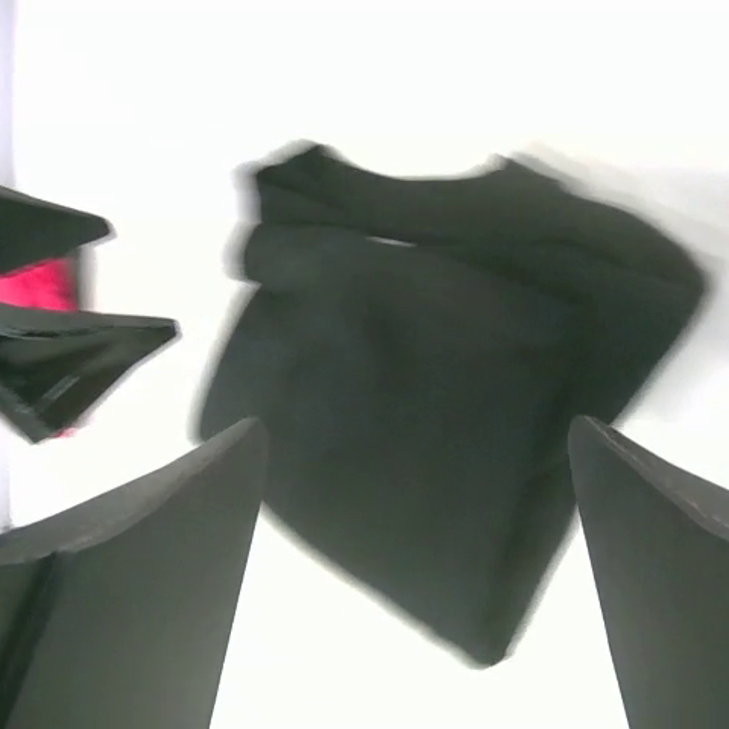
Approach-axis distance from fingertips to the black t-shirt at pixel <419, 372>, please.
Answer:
~0.107 m
